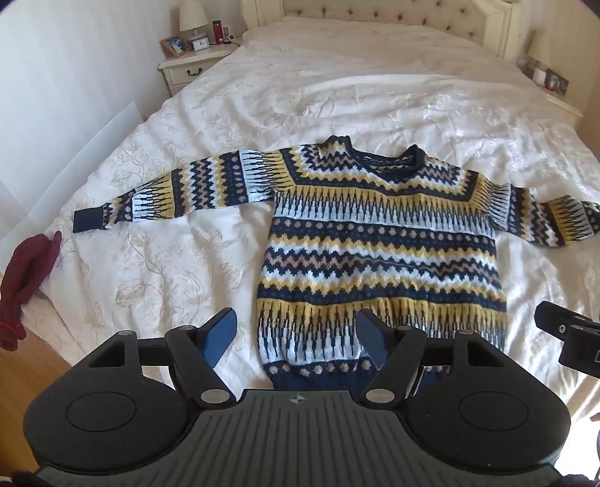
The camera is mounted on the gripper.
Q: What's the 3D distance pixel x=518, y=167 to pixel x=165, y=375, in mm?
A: 798
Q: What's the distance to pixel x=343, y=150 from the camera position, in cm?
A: 51.1
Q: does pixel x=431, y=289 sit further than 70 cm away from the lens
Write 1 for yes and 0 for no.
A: 0
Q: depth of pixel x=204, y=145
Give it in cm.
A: 55.2
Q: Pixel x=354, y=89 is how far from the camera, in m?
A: 0.704
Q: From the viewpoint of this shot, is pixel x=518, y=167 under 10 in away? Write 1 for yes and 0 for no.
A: 0
